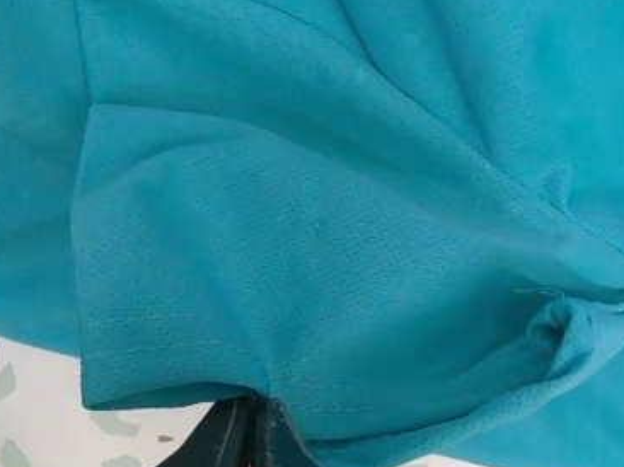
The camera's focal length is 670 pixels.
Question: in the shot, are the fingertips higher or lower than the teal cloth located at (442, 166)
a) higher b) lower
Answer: b)

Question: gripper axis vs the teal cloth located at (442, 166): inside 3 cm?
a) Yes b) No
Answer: b)

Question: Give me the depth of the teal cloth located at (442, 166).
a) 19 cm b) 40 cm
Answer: a)

